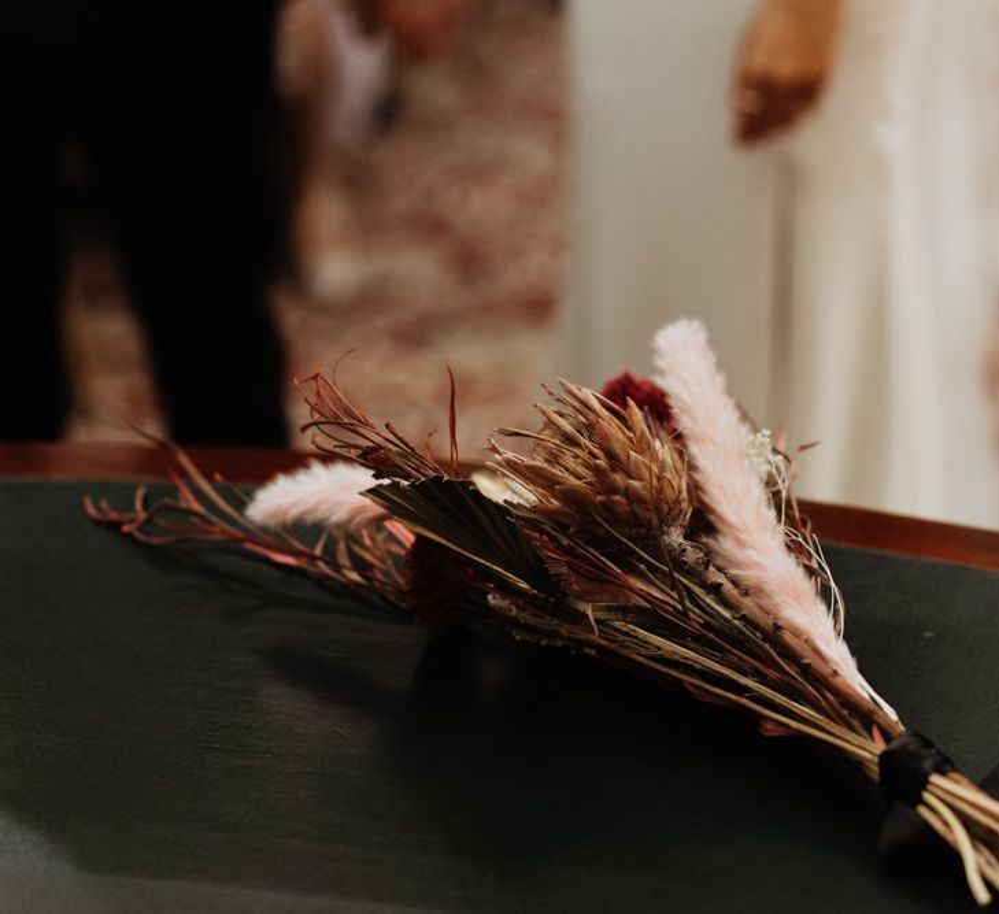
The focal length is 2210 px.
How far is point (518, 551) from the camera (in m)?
0.884
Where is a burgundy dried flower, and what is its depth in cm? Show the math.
Position in the image: (437, 584)
Edges: (429, 537), (444, 628)
Apparent span = √((444 - 429)² + (628 - 537)²) = 92 px
Physical span ≈ 3.9 cm
Distance = focal length · physical span / apparent span = 2210 · 3.9 / 92 = 93.7 cm
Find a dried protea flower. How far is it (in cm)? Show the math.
Position in the image: (600, 470)
Edges: (500, 429), (688, 515)
Apparent span = √((688 - 500)² + (515 - 429)²) = 207 px
Physical span ≈ 8.3 cm
Distance = focal length · physical span / apparent span = 2210 · 8.3 / 207 = 88.6 cm
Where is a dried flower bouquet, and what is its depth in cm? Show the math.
Position in the image: (602, 554)
Edges: (177, 451), (992, 800)
Apparent span = √((992 - 177)² + (800 - 451)²) = 887 px
Physical span ≈ 35.7 cm
Distance = focal length · physical span / apparent span = 2210 · 35.7 / 887 = 88.9 cm
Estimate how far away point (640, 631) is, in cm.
87.6
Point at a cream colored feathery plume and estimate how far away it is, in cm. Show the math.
Position in the image: (739, 495)
Edges: (662, 328), (879, 700)
Apparent span = √((879 - 662)² + (700 - 328)²) = 431 px
Physical span ≈ 17.4 cm
Distance = focal length · physical span / apparent span = 2210 · 17.4 / 431 = 89.2 cm
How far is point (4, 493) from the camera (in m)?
1.116
